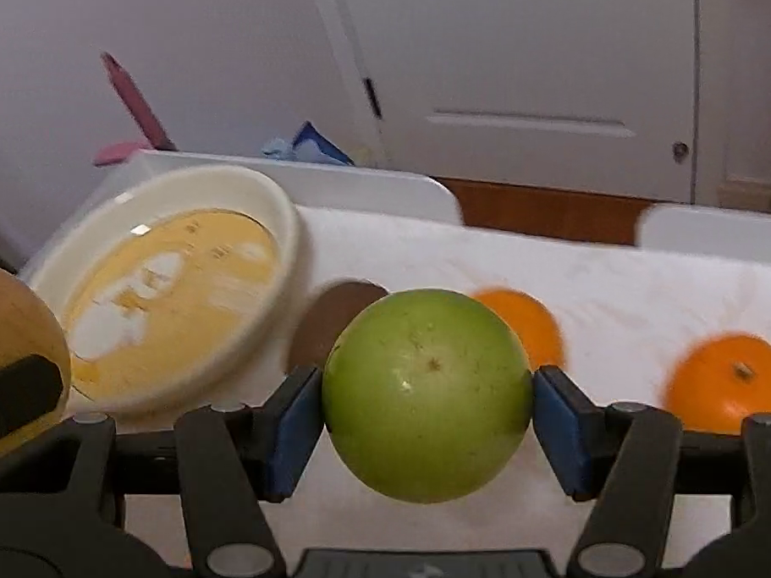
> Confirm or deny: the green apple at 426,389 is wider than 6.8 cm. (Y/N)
N
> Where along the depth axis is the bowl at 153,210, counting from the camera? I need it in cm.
From where the picture was taken, the bowl at 153,210 is about 44.3 cm away.
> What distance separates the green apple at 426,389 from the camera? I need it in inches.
Looking through the camera, the green apple at 426,389 is about 4.7 in away.
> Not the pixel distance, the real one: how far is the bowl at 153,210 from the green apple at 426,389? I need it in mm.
The 3D distance between the bowl at 153,210 and the green apple at 426,389 comes to 383 mm.
